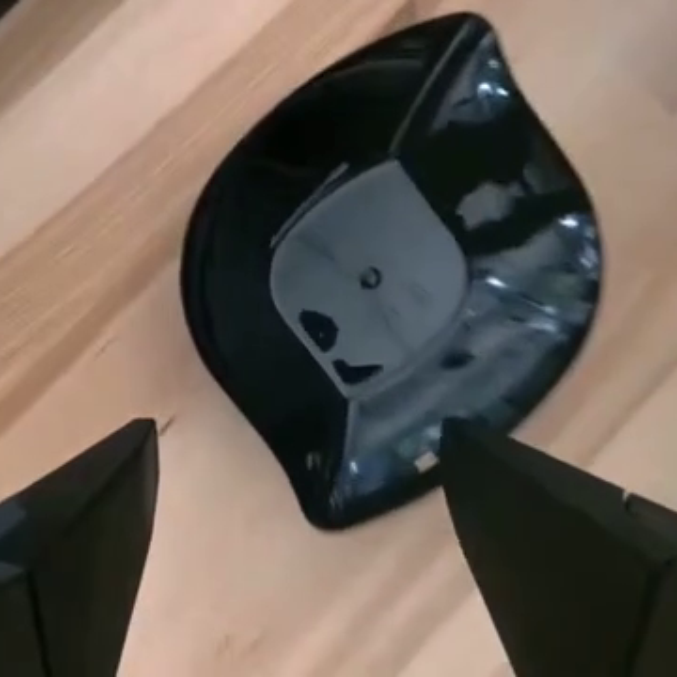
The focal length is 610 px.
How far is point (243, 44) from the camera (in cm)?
14.5
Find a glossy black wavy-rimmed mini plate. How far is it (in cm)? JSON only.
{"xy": [392, 256], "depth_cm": 13.7}
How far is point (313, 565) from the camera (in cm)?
14.9
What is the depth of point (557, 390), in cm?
15.5
